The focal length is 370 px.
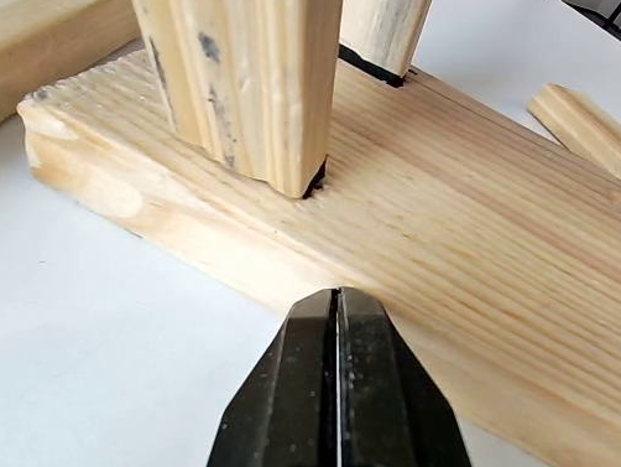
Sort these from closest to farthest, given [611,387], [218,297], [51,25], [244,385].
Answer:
1. [244,385]
2. [611,387]
3. [218,297]
4. [51,25]

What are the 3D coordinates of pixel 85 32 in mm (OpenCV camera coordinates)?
(-94, -83, 172)

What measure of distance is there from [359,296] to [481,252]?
0.046m

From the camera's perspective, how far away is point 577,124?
0.799 feet

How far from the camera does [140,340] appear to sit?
4.16 inches

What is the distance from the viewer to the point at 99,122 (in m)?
0.110

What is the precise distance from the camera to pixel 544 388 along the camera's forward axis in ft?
0.277

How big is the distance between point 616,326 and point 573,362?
26 millimetres

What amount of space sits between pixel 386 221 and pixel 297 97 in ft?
0.133

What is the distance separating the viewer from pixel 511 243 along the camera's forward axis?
0.116 meters

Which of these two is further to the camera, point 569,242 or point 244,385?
point 569,242

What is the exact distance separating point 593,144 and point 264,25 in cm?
23.6

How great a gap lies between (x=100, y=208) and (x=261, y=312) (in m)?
0.063

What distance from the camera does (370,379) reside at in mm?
60

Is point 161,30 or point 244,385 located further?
point 161,30

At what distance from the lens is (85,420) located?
9.0cm

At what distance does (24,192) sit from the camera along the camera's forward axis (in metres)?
0.128

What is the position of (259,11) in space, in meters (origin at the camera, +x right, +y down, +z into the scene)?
(-0.011, -0.047, 0.087)

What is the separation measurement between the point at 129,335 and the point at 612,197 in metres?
0.191

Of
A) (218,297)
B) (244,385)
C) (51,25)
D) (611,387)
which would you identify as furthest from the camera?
(51,25)

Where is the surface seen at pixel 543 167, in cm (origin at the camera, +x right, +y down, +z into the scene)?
(9.6, -2.7, 15.6)

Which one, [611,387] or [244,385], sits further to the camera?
[611,387]

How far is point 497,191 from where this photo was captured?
0.440 feet
